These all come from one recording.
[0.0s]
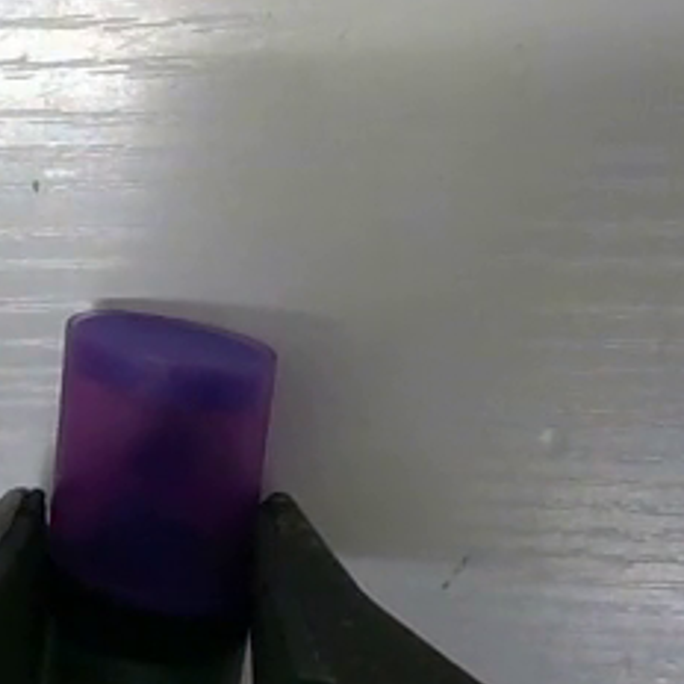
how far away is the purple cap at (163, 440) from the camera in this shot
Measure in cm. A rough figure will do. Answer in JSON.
{"answer_cm": 13}

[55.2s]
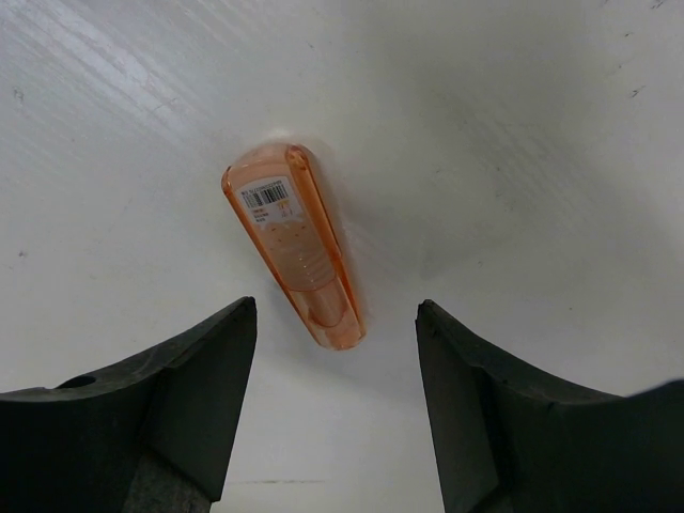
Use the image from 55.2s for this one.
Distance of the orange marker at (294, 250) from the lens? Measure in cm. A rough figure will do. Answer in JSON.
{"answer_cm": 14}

